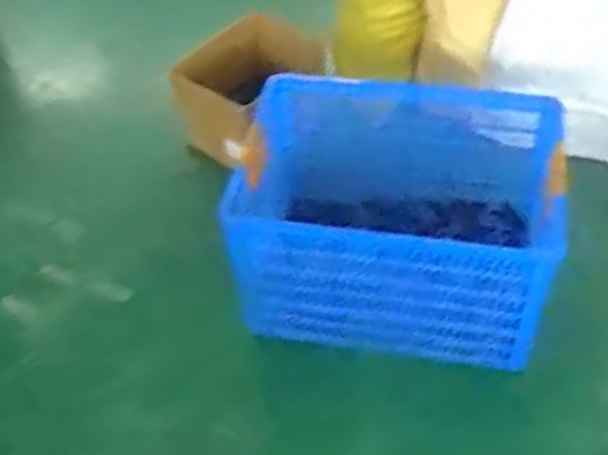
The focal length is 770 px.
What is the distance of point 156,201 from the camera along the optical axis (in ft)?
6.885

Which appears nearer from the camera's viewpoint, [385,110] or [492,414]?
[492,414]

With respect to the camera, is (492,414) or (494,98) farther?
(494,98)

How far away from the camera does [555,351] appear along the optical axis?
5.609 feet

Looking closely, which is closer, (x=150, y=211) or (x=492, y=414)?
(x=492, y=414)

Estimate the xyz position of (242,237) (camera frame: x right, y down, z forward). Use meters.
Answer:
(-0.127, 0.020, 1.595)

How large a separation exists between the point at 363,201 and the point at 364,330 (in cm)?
42.9

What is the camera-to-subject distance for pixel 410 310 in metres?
1.608

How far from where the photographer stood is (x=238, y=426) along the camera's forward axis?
1643 millimetres

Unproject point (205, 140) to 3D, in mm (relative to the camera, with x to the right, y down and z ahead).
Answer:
(-270, -239, 2124)

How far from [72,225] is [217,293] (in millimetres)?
458

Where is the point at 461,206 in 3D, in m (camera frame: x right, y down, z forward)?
(0.406, -0.055, 1.978)

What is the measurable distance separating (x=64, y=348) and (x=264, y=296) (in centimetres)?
58.9

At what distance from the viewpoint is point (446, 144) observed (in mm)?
1881

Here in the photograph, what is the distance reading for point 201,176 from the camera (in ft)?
7.134

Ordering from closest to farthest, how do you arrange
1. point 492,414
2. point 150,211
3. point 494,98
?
point 492,414 → point 494,98 → point 150,211

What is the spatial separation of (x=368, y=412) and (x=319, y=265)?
0.334 meters

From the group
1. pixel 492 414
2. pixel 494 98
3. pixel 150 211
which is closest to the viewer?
pixel 492 414

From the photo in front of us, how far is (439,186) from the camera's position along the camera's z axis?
77.02 inches

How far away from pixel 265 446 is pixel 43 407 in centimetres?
50.2

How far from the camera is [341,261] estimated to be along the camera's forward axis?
1.587 meters

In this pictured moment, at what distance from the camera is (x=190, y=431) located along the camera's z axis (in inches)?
64.64

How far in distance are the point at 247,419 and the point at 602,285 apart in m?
0.925
